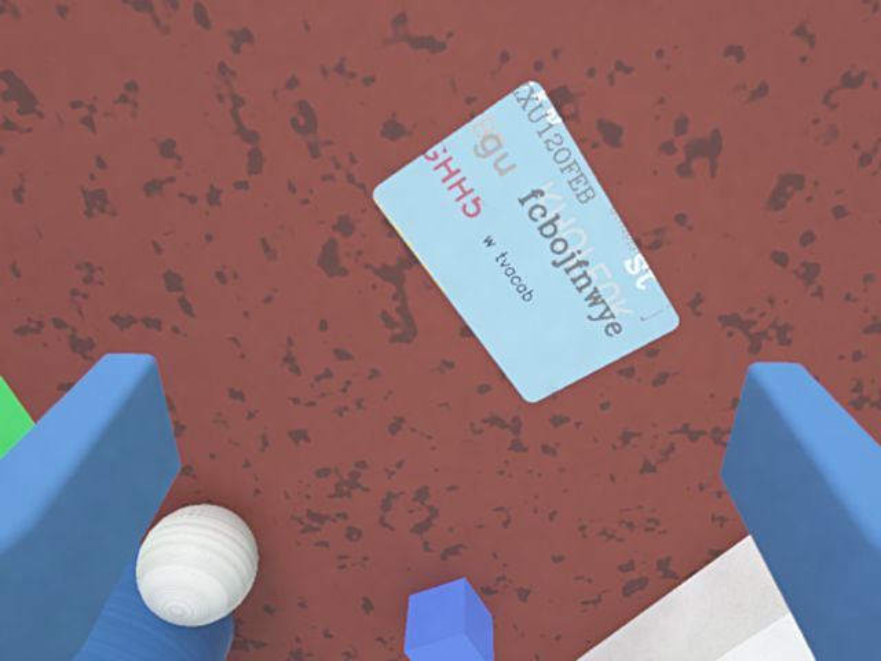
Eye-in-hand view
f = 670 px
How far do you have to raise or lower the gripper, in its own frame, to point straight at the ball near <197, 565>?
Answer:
4.7 inches down
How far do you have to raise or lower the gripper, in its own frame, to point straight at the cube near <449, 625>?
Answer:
6.4 inches down
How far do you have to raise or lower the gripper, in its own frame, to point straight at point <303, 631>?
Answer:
7.7 inches down
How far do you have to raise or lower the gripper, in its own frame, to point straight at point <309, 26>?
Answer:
1.4 inches up
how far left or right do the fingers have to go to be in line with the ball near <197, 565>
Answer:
3.2 inches left
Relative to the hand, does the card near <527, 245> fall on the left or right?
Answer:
right
